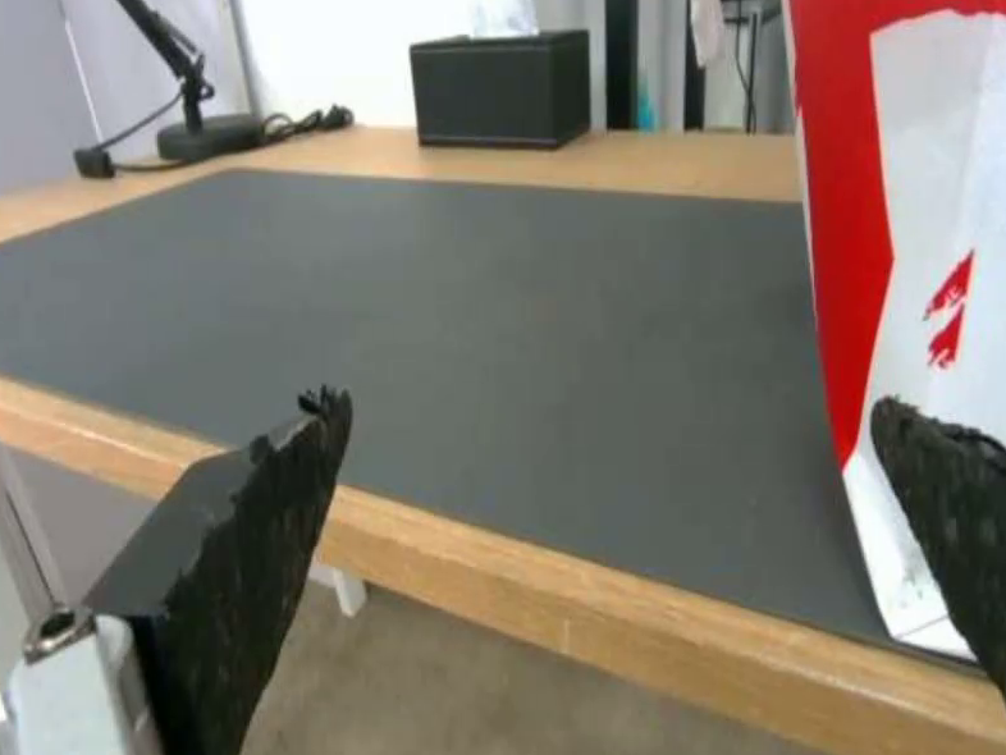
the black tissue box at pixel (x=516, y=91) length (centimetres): 22.6
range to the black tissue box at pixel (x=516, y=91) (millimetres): 753
